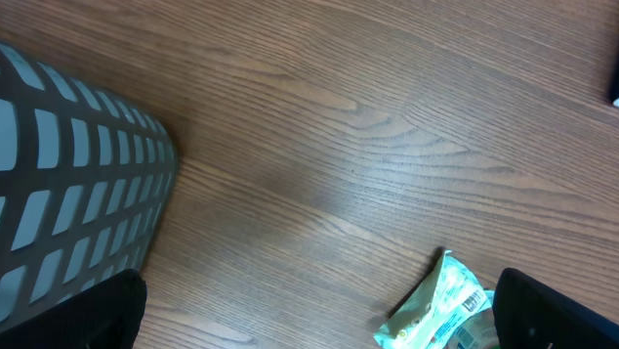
[request] what is distance between the surface at x=242, y=22 and the surface at x=53, y=142
[A] 0.161 meters
[B] 0.104 meters
[C] 0.250 meters
[reply] [C] 0.250 meters
[request] distance camera the surface at x=237, y=175
[A] 0.615 meters
[B] 0.194 meters
[C] 0.345 meters
[D] 1.095 meters
[reply] [C] 0.345 meters
[request] Can you measure the surface at x=237, y=175 to the surface at x=297, y=284?
[A] 0.339 meters
[B] 0.216 meters
[C] 0.138 meters
[reply] [C] 0.138 meters
[request] Seen from the camera, which is farther off, the surface at x=53, y=142 or the surface at x=242, y=22?
[A] the surface at x=242, y=22
[B] the surface at x=53, y=142
[reply] [A] the surface at x=242, y=22
[request] Please compute the straight-line distance between the surface at x=403, y=121 and the surface at x=432, y=147.
[A] 0.089 meters
[B] 0.191 meters
[C] 0.042 meters
[reply] [C] 0.042 meters
